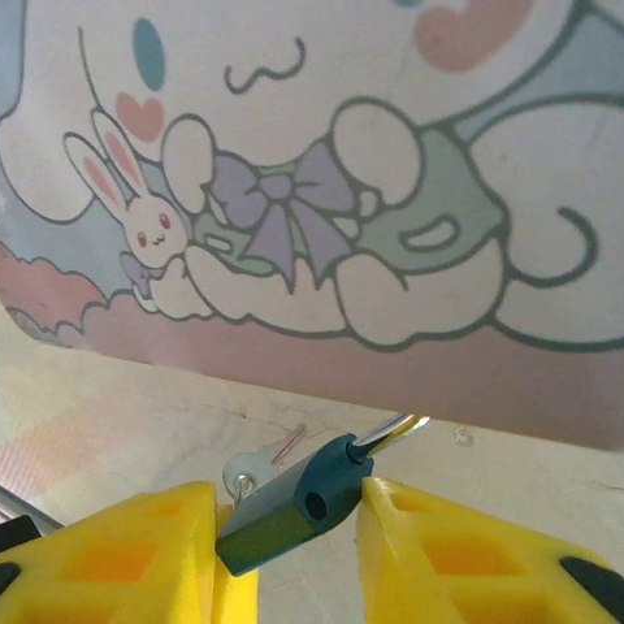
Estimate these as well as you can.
Input: Robot, how far are your fingertips from the padlock at (291, 514) in millimetres? Just the number.
Output: 7
